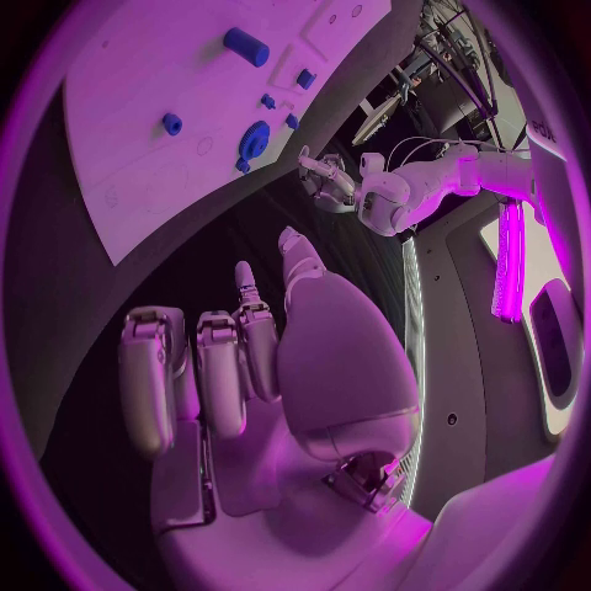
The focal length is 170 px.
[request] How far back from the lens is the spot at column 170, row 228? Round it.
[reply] 23 cm
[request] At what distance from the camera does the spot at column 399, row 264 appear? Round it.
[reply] 208 cm
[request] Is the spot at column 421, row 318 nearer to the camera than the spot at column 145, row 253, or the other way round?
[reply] the spot at column 145, row 253
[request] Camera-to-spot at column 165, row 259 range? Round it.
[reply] 26 cm
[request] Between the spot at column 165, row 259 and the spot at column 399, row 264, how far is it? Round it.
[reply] 257 cm
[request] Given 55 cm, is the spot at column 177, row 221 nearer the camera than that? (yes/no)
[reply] yes
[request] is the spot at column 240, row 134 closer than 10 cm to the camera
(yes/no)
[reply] no
